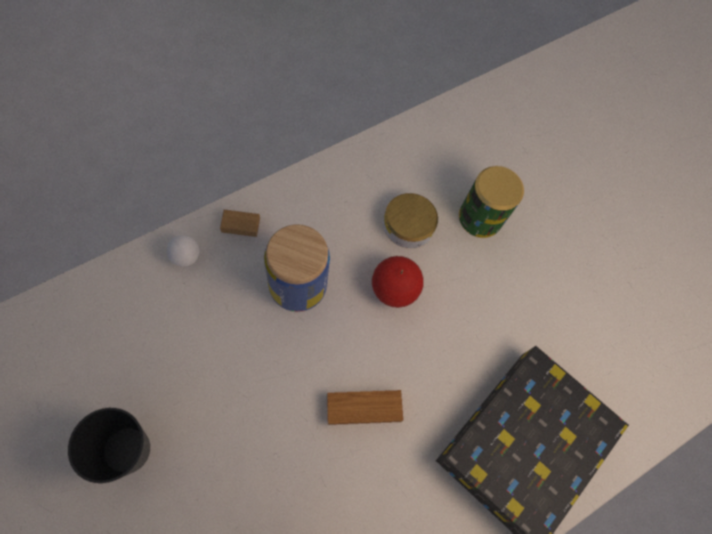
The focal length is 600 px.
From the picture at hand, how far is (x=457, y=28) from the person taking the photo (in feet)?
7.583

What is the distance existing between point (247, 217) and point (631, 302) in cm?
62.2

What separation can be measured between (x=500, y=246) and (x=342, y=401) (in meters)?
0.361

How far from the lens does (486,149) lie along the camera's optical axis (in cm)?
103.1

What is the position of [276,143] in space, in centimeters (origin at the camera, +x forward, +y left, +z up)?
(205.9, 27.6, 42.6)

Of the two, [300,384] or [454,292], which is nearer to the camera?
[300,384]

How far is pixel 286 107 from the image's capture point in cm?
211.6

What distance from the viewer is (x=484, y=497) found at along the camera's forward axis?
778 millimetres

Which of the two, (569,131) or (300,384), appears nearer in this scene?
(300,384)

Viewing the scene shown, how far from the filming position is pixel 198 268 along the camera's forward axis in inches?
35.80

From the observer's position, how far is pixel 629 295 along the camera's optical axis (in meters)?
0.953

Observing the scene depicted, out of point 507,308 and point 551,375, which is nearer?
point 551,375

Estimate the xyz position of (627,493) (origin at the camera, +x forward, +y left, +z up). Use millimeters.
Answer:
(1735, -790, -660)

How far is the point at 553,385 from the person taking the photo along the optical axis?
82.8 cm

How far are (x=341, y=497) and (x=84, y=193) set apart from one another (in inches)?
59.83

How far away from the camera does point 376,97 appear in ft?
7.100

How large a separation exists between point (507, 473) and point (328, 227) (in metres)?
0.447
